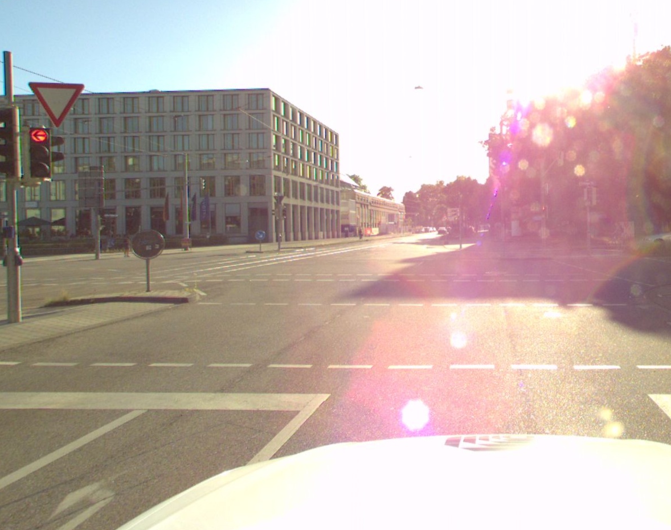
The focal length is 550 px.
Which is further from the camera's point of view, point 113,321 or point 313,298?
point 313,298

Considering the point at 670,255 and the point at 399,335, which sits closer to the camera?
the point at 399,335

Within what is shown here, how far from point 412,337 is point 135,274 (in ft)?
58.2

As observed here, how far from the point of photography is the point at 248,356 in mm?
7463

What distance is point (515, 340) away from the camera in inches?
292

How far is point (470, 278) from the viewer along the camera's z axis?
54.9 ft

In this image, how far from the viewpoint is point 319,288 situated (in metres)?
15.0

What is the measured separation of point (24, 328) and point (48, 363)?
2.94m

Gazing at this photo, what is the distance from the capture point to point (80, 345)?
8.71 m

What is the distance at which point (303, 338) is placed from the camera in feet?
27.6

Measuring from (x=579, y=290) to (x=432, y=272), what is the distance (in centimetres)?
672

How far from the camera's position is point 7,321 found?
36.5 ft

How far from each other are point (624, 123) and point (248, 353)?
145 feet

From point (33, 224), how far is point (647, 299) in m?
94.5

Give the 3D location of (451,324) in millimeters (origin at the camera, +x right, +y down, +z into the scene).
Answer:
(1920, 972, 8932)

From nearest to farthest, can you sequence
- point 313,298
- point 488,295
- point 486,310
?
point 486,310
point 488,295
point 313,298

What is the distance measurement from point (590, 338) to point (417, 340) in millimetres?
2446

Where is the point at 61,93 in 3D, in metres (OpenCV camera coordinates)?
(-4.32, -2.84, 10.53)

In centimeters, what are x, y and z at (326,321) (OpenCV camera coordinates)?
(-5, 94, 975)

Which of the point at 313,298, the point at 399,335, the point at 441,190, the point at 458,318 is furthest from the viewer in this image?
the point at 441,190

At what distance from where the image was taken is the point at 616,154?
37.3 meters

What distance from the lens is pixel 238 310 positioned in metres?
11.6

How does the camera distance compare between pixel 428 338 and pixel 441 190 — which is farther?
pixel 441 190
